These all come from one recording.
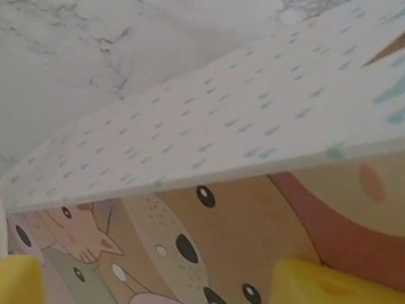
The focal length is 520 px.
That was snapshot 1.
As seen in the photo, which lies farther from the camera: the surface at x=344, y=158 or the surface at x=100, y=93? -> the surface at x=100, y=93
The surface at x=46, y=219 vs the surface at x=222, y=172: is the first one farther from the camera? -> yes
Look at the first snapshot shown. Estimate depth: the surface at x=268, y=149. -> 3.7 inches
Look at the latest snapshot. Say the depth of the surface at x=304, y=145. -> 3.4 inches
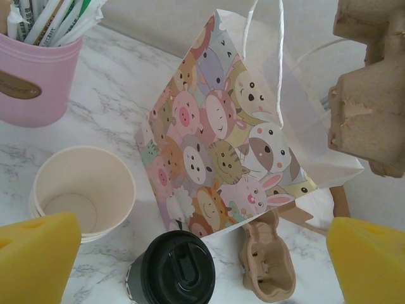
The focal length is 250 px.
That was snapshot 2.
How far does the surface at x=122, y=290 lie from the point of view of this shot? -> 12.9 inches
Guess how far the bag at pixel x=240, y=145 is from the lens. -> 10.0 inches
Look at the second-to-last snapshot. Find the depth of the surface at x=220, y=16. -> 15.6 inches
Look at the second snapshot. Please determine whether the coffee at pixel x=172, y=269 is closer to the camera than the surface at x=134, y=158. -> yes
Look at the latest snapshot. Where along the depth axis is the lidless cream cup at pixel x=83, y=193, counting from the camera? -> 12.4 inches
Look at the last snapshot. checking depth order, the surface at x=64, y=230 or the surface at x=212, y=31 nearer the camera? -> the surface at x=64, y=230
